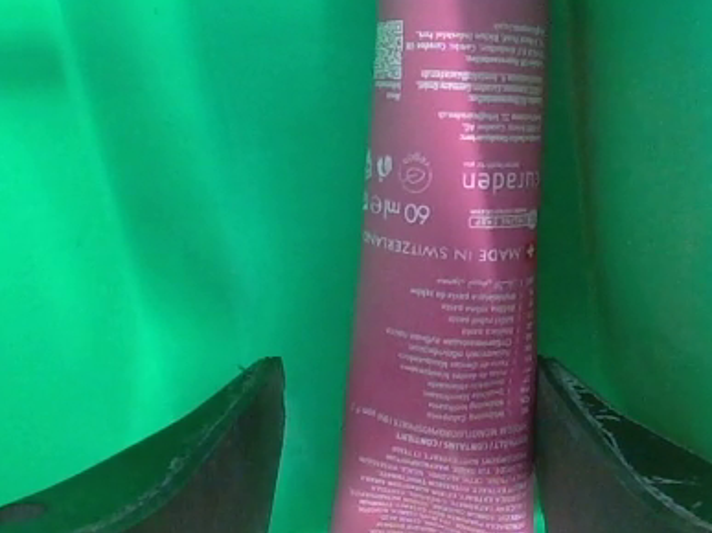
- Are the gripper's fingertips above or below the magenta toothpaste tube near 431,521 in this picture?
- Above
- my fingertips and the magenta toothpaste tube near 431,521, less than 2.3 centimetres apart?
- No
